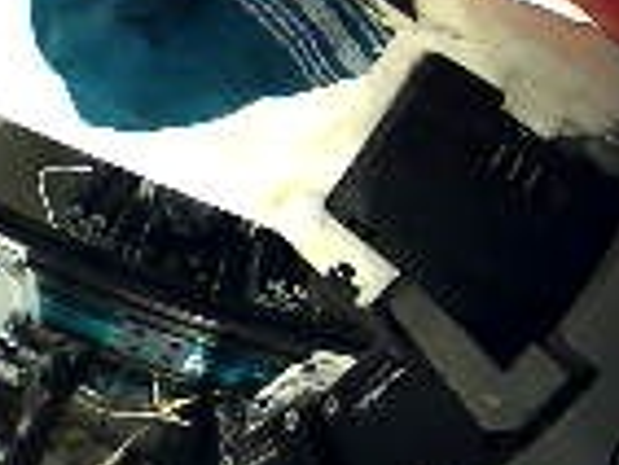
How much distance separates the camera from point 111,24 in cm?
13.6

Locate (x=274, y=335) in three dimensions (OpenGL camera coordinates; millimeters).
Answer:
(-36, -118, -383)

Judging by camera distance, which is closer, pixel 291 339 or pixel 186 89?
pixel 186 89

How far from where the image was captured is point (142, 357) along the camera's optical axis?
0.41 meters

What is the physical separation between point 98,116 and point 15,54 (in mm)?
111

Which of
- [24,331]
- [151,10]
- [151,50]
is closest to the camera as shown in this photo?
[151,10]

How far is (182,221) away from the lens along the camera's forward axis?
2.392 feet

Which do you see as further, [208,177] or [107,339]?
[107,339]

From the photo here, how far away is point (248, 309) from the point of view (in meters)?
0.39

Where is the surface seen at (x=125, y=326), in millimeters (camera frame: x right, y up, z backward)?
(-214, -123, -364)

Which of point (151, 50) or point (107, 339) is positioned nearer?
point (151, 50)

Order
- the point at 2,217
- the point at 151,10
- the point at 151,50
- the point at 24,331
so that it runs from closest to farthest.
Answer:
the point at 151,10, the point at 151,50, the point at 2,217, the point at 24,331

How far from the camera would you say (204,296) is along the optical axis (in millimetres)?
369

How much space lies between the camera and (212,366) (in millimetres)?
421

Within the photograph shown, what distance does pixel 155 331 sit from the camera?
368mm

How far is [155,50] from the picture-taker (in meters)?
0.20

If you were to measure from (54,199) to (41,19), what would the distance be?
1300mm

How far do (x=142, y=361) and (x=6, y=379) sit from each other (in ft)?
0.84

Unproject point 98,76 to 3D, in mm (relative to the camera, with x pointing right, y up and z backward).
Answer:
(-151, 113, -195)

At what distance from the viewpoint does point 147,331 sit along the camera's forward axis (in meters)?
0.37

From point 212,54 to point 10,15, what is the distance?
204mm

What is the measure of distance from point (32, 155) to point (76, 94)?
117.5 cm

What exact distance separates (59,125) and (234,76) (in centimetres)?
19.2
